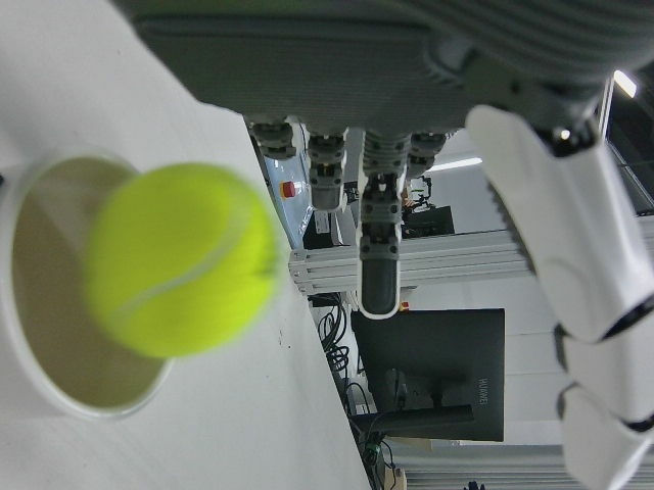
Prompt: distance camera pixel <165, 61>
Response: Roughly 8.4 centimeters.

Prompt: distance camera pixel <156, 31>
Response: Roughly 7.7 centimeters.

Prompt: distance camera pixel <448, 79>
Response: Roughly 8.2 centimeters.

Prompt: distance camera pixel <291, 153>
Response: Roughly 17.3 centimeters.

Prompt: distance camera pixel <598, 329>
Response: Roughly 7.6 centimeters.

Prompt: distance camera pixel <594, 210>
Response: Roughly 7.1 centimeters.

